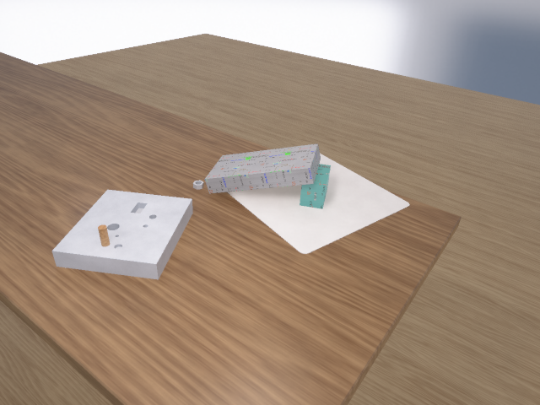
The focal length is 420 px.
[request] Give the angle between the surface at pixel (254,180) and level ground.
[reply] 90 degrees.
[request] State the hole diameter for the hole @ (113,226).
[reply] 1.9 centimetres.
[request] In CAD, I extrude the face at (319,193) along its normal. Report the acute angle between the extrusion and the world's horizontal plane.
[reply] 1 degree.
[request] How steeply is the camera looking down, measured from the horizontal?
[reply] 32 degrees.
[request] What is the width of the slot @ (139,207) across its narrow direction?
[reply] 1.8 centimetres.
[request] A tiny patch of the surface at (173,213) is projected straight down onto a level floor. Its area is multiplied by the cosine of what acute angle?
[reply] 0 degrees.
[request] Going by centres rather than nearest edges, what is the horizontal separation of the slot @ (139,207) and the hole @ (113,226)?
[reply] 6.4 centimetres.
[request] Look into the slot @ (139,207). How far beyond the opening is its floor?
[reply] 1.2 centimetres.
